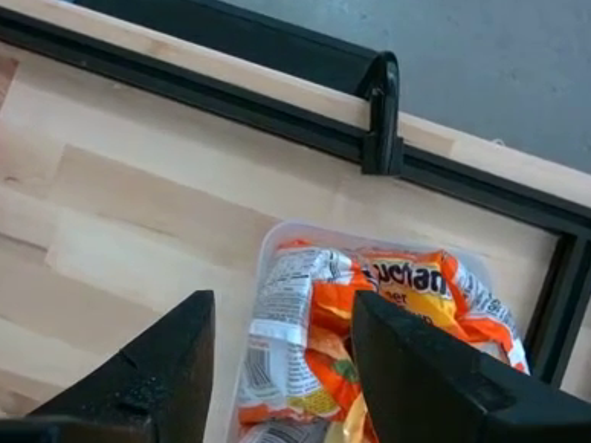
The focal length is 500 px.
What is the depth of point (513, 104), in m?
1.167
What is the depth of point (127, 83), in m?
0.348
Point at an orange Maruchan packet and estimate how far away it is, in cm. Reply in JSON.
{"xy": [283, 390], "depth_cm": 23.4}
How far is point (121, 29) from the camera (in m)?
0.349
